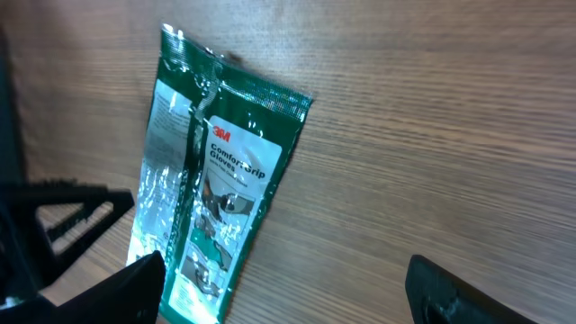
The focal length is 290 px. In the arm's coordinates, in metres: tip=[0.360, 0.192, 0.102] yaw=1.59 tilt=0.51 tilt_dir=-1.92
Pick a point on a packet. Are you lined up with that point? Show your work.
Packet: at (216, 188)
Spot straight below the gripper: (364, 176)
Gap right in the image ≈ -0.126 m
Gap up in the image ≈ -0.030 m
Image right, in the arm's axes = (cos(yaw), sin(yaw)) = (cos(1.59), sin(1.59)) = (-0.019, 1.000)
Image up, in the arm's axes = (-sin(yaw), cos(yaw)) = (-1.000, -0.019)
Move = gap right × image right + gap up × image up = -0.126 × (-0.019, 1.000) + (-0.030) × (-1.000, -0.019) = (0.032, -0.125) m
New position = tip + move = (0.360, 0.192) + (0.032, -0.125) = (0.392, 0.067) m
Distance to move = √(0.032² + (-0.125)²) = 0.129 m
Lined up (within 0.02 m)? 0.129 ≥ 0.02, so no
